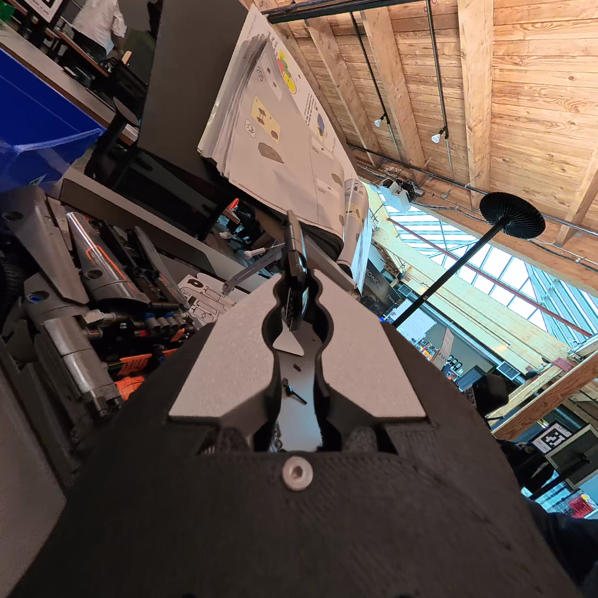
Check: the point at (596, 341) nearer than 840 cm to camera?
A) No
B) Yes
B)
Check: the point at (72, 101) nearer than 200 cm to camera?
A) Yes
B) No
A)
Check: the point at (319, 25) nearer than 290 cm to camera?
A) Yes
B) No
B)
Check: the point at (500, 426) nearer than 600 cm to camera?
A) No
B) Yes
B)
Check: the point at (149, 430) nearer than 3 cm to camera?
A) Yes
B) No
B)
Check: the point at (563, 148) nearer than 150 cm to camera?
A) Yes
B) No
B)
